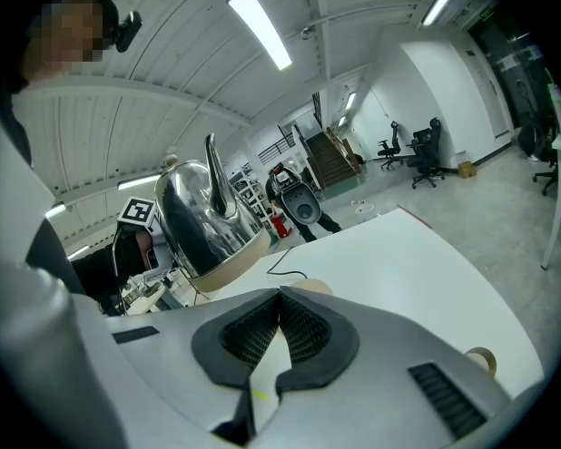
Prompt: Tell me if pixel (x=268, y=110) is farther away than pixel (x=399, y=190). Return a boolean.
Response: True

Prompt: Estimate, in the real 3D scene, the distance from pixel (x=268, y=110) to pixel (x=276, y=94). Give it in centimetres.
Response: 42cm.

Prompt: Say whether pixel (x=381, y=133) sits closer to the lens than pixel (x=218, y=127) does. Return a boolean.
Response: False

Prompt: What distance separates pixel (x=333, y=287) from the camera, in centimetres?
Response: 31cm.

Prompt: Check if pixel (x=359, y=106) is closer to camera than pixel (x=276, y=94). Return a boolean.
Response: False

Prompt: Roughly how far is pixel (x=359, y=106) from pixel (x=333, y=287) in the actual scene, in centimetres?
Response: 587cm.

Prompt: How far are pixel (x=218, y=127) and pixel (x=381, y=133) from each other, in centimetres?
Response: 470cm.

